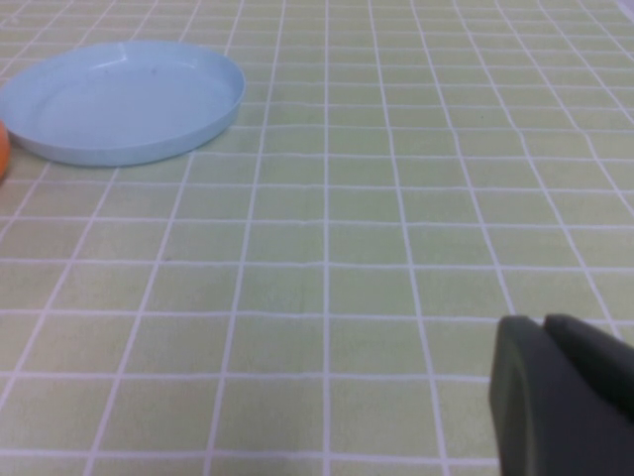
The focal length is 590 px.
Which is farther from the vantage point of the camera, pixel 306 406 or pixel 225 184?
pixel 225 184

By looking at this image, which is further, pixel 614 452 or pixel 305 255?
pixel 305 255

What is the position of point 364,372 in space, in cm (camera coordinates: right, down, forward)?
(2.5, 5.8, 27.2)

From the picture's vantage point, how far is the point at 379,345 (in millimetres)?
284

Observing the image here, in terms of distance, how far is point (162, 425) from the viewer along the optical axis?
24.7 centimetres

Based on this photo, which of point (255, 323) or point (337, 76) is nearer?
point (255, 323)

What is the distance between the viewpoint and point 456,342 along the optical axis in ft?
0.942

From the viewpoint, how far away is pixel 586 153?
0.423 metres

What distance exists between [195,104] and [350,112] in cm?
11.8

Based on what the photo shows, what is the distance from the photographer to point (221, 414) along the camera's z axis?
25.3cm

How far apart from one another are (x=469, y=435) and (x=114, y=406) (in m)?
0.149

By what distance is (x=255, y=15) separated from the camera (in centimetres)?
60.6

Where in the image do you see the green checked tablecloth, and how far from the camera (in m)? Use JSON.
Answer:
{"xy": [327, 288], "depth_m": 0.312}

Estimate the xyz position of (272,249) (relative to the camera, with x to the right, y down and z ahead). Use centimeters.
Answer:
(-2.0, 0.3, 33.4)

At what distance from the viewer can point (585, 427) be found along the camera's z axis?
76 millimetres

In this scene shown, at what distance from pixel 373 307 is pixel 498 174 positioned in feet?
0.511

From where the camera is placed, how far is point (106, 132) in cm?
42.2

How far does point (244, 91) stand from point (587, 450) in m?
0.403
